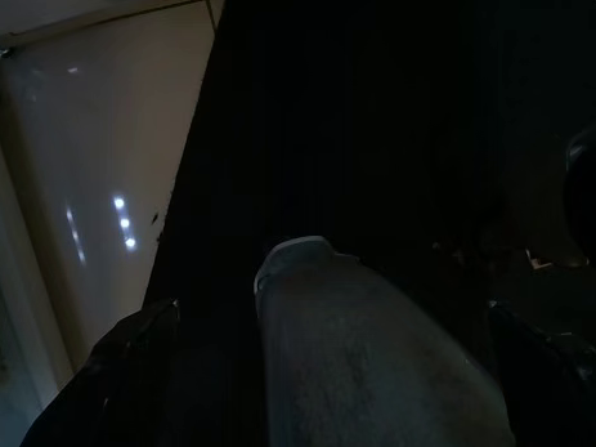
**Find the distance between the point at column 165, row 227 and the camera. Report lengths in cm. Just the number.**
60.1

**Depth reading at the point at column 223, row 161 in cm? Just the number.**
60.2

**If you measured from the camera, how much farther would the point at column 458, row 142 be than the point at column 5, row 202 in cm? Just the number.**
10.0

**What's the distance to the point at column 582, row 5 from the camera position in cm? Just the number.**
63.8

**Quick one: depth of the point at column 142, row 133 in cm? Just the number.**
58.7

**Find the depth of the point at column 153, row 399. Report lengths in cm. Just the number.**
9.0

